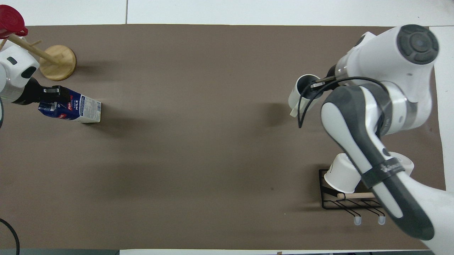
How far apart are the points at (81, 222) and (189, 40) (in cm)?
73.1
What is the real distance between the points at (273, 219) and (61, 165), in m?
0.751
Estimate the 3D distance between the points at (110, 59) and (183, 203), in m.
0.581
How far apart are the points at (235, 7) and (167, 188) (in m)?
0.707
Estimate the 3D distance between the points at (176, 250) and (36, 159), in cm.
58.0
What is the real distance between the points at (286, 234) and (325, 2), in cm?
85.4
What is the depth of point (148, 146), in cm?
85.0
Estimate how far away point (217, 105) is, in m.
0.868
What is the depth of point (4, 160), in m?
0.844
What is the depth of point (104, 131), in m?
0.848
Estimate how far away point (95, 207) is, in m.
0.816
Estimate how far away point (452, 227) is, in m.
0.299
